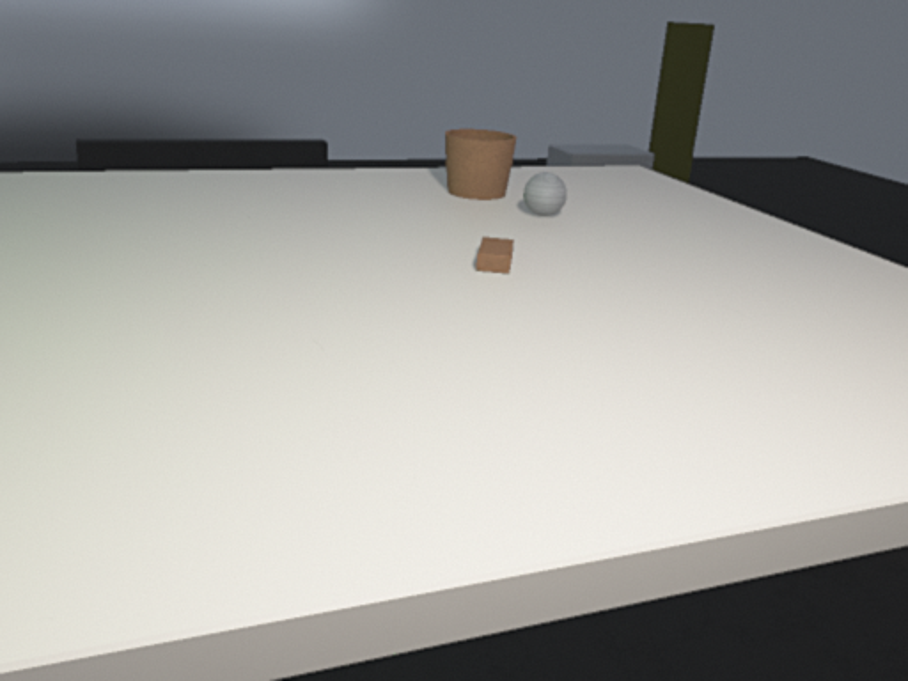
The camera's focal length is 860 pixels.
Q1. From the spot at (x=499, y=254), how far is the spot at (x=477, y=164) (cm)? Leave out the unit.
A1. 24

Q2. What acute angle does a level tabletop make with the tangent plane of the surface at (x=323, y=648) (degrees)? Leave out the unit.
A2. 90

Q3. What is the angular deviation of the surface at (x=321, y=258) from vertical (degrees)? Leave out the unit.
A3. 90

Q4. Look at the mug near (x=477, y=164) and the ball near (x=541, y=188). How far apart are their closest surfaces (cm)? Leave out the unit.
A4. 5

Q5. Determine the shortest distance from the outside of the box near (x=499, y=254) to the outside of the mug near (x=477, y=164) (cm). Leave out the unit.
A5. 19

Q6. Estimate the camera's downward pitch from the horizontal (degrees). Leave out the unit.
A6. 22

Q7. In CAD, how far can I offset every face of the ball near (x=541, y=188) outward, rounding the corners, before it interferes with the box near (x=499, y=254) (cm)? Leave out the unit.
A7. 13

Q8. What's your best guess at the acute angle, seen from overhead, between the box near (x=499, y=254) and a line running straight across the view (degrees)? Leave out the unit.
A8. 84

